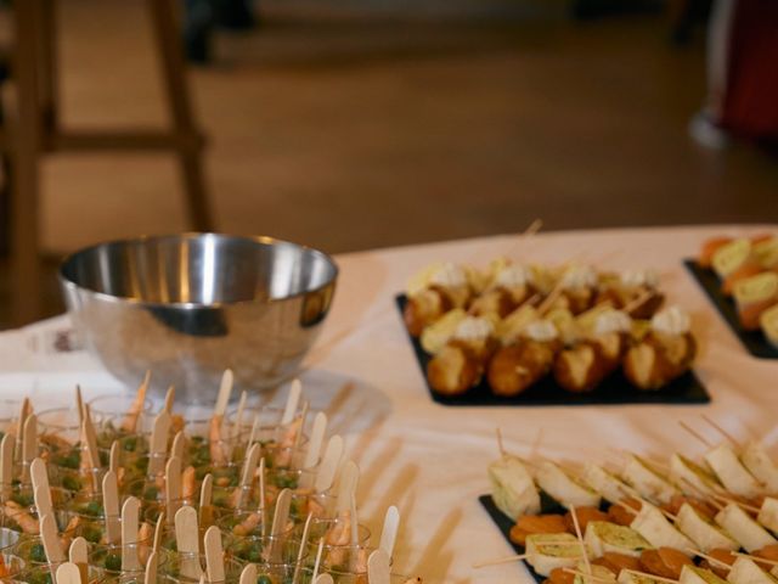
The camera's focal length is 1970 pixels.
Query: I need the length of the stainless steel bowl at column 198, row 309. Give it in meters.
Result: 0.24 m.
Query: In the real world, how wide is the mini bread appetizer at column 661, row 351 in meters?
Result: 0.05 m.
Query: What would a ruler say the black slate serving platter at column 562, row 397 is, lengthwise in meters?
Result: 0.28 m.
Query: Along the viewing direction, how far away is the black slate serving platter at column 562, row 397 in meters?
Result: 1.90 m.
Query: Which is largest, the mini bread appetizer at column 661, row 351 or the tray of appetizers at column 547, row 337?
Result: The tray of appetizers.
